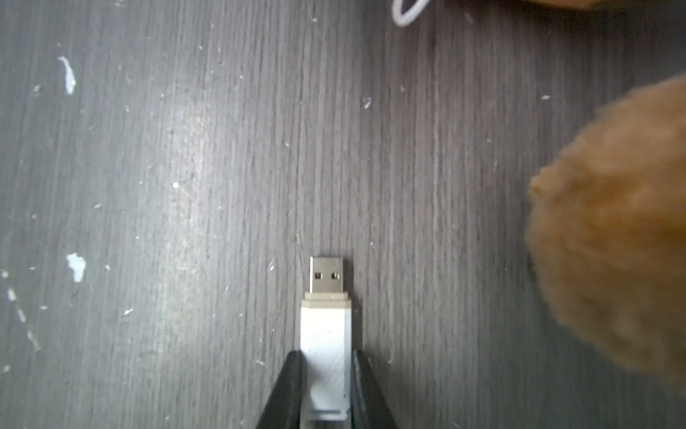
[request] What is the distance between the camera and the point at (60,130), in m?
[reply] Roughly 0.101 meters from the viewpoint.
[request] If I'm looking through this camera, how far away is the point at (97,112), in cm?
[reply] About 10.2 centimeters from the camera.
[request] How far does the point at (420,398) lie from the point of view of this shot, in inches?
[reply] 3.8 inches, roughly.
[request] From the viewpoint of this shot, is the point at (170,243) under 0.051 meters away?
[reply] No
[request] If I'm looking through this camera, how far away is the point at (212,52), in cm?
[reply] It's about 10.5 centimeters away.
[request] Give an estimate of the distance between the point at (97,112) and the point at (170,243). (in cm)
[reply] Somewhere around 6.1 centimeters.
